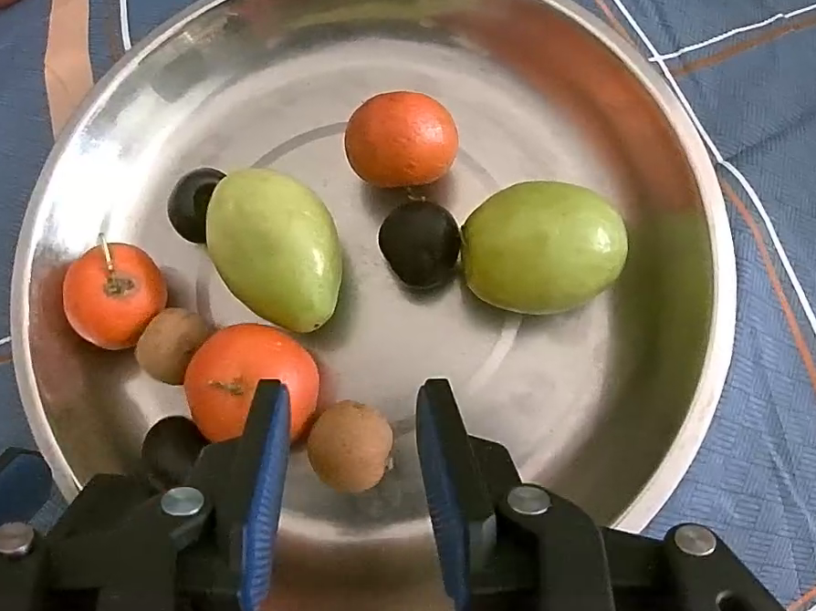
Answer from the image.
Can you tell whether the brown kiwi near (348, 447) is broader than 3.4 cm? no
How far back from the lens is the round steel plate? approximately 15.8 cm
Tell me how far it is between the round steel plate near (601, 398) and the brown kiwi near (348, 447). approximately 8.0 cm
